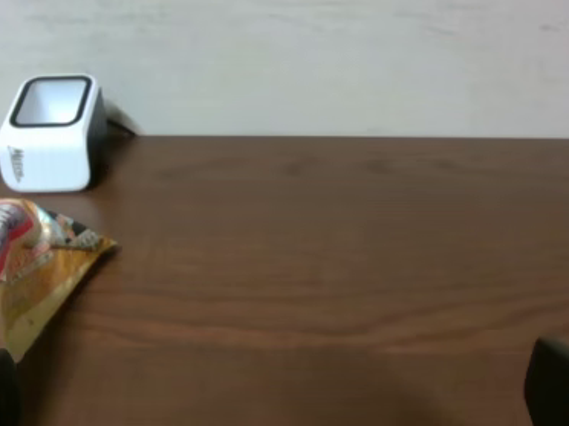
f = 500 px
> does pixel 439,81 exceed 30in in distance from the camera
No
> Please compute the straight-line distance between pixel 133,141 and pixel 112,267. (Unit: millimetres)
That's roughly 252mm.
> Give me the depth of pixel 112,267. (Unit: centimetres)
Maybe 38.9cm.
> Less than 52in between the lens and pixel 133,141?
Yes
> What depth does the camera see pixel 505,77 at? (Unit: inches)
Its depth is about 23.0in.
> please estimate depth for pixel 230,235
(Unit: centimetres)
It's 42.8cm away.
